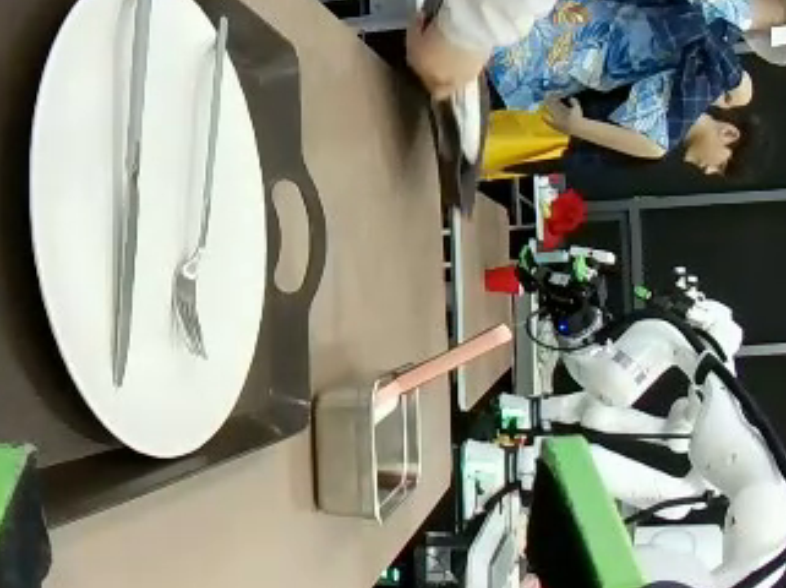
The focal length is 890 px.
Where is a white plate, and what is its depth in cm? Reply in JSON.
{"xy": [172, 400], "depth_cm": 46.4}
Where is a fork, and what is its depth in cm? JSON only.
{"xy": [184, 287], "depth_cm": 49.4}
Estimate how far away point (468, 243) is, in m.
2.284
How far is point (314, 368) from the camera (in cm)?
74.6
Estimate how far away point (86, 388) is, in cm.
38.5
